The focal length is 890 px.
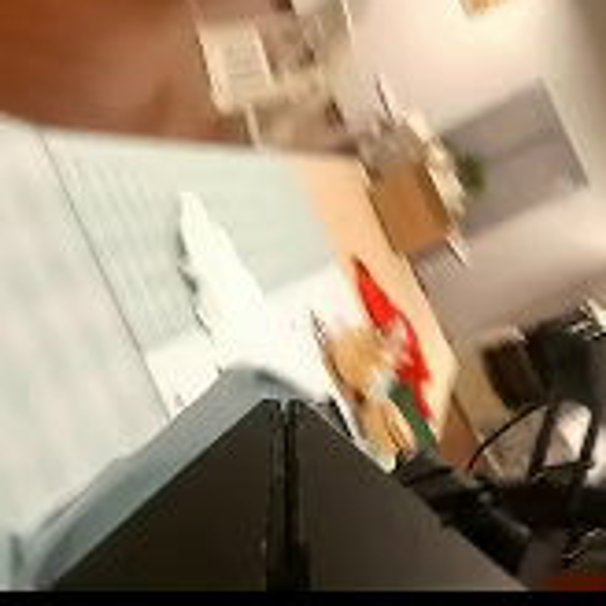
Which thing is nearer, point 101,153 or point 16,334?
point 16,334

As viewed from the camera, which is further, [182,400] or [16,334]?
[182,400]

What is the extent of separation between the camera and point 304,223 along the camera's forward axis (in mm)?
1823

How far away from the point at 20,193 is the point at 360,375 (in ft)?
3.339

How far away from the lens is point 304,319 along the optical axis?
5.098ft

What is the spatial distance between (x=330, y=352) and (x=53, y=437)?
2.989 ft

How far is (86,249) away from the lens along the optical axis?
0.929m

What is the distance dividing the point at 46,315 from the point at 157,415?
179mm

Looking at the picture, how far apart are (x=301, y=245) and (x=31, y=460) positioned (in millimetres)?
1056

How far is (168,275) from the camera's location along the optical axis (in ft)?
3.587

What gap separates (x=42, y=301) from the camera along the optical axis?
816 mm

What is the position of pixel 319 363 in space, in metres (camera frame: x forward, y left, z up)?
(1.536, -0.029, -0.105)

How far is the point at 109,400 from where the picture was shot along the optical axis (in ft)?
2.800

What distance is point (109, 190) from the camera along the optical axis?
1.031 metres

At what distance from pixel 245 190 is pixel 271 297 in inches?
8.38

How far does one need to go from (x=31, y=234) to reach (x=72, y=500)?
0.850ft

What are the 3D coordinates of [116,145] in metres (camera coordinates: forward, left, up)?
(1.105, 0.233, 0.196)

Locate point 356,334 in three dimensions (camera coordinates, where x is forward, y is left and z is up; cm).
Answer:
(184.9, -11.1, -6.5)

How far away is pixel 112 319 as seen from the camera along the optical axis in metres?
0.920

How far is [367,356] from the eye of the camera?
1.859 m
